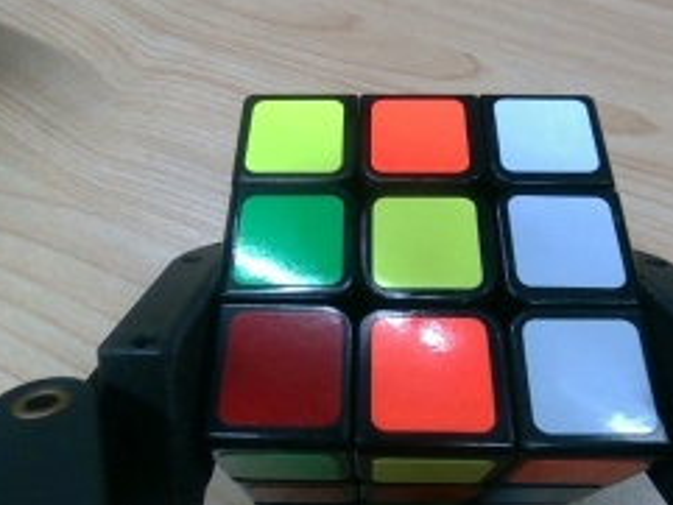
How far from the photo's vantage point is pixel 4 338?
139 mm

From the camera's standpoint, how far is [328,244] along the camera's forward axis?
0.235 ft

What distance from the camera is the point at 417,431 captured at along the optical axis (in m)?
0.07

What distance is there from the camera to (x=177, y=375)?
2.63 inches

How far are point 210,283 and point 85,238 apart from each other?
0.287ft

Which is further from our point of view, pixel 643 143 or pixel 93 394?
pixel 643 143

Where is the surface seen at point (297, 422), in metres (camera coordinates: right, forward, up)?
(-0.004, 0.067, -0.019)

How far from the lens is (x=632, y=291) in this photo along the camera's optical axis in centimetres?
7.3

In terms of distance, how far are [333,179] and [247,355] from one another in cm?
2.4

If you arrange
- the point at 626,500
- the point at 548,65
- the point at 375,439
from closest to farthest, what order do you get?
1. the point at 375,439
2. the point at 626,500
3. the point at 548,65

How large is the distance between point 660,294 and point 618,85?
0.12 m

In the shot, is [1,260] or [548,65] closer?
[1,260]

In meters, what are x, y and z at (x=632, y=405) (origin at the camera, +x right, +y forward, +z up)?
(0.034, 0.069, -0.018)

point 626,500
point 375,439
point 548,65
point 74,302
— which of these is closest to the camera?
point 375,439

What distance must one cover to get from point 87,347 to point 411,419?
9.6 cm

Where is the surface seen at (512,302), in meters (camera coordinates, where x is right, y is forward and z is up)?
(0.020, 0.070, -0.006)

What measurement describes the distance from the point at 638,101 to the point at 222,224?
119 millimetres

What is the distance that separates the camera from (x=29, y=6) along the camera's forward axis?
0.20 metres

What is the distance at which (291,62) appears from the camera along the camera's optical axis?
18.1 centimetres

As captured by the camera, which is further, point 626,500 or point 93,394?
point 626,500

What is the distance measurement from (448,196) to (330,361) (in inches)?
0.97

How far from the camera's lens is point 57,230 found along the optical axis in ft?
0.50

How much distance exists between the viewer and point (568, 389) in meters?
0.07
